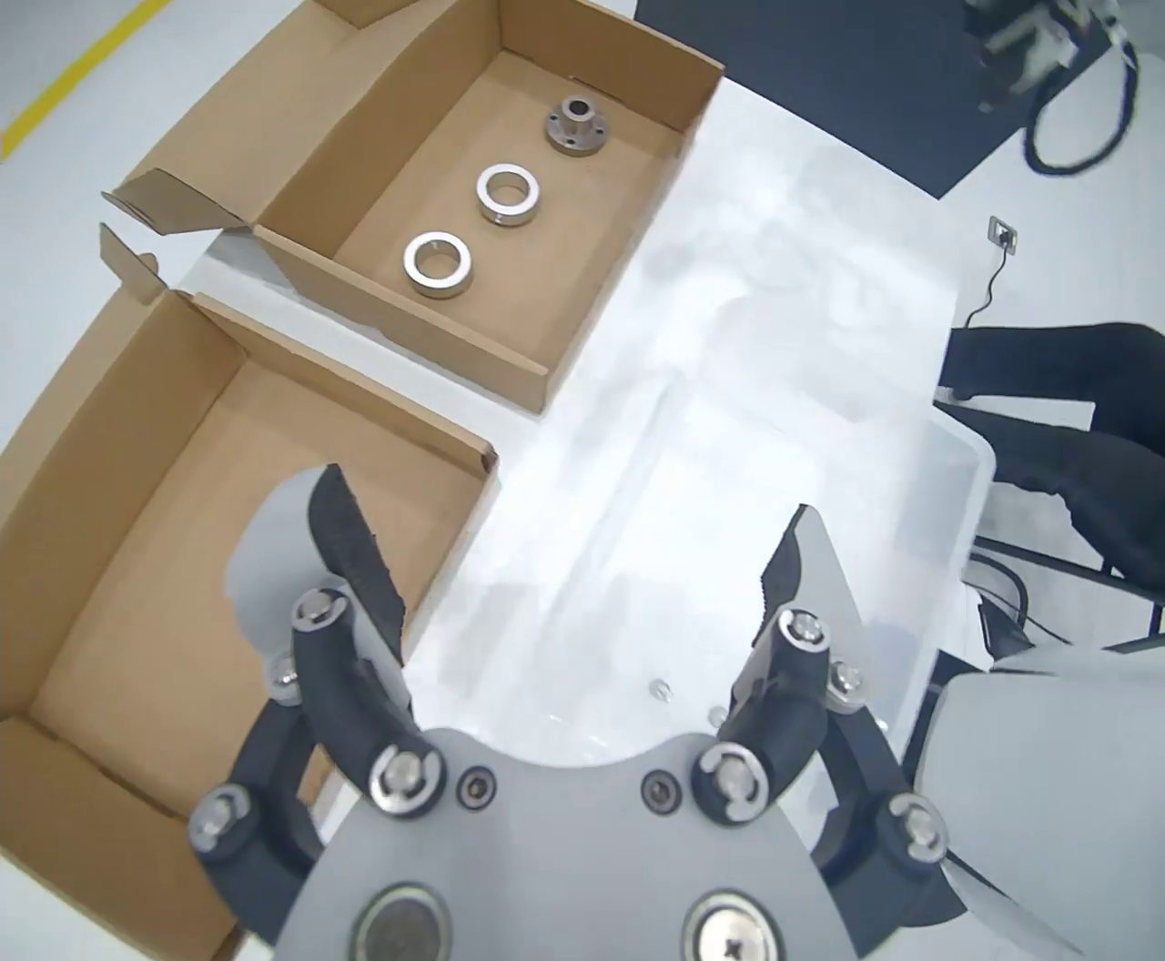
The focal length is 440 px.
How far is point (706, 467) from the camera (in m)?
0.337
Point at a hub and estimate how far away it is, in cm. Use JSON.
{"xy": [575, 126], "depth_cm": 36.0}
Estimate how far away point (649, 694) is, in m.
0.300
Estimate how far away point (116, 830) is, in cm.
22.3
